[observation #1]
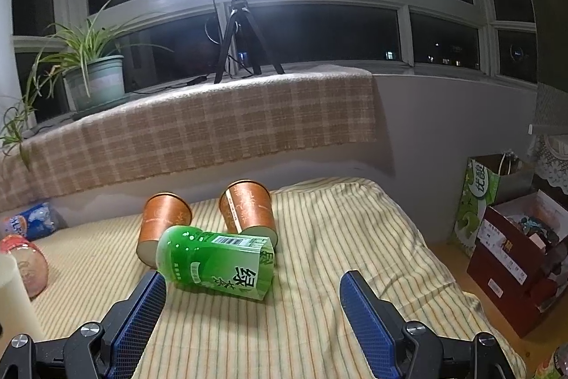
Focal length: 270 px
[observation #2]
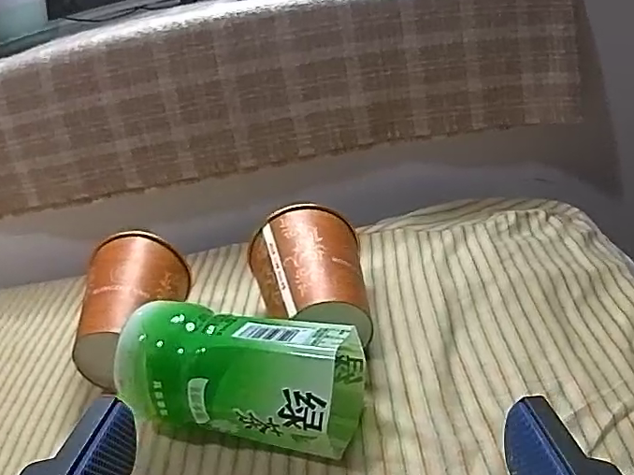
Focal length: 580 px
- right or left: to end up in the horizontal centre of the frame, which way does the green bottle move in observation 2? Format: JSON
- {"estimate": "right"}
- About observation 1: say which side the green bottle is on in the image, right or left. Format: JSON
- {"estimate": "left"}
